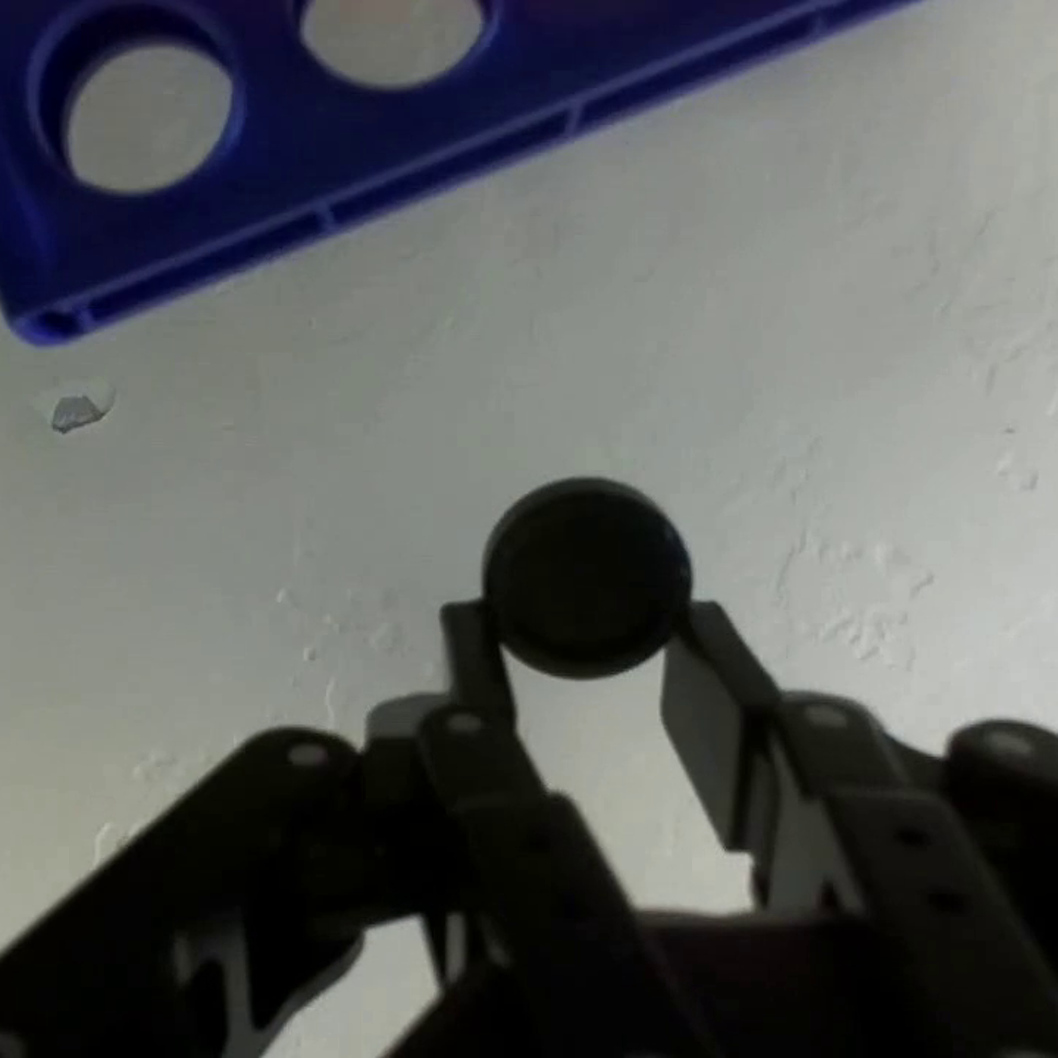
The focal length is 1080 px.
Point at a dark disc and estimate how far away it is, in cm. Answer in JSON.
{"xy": [587, 566], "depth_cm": 16.7}
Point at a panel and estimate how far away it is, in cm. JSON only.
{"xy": [284, 147], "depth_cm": 13.7}
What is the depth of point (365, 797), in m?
0.121
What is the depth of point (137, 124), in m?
0.298
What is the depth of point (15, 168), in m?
0.137
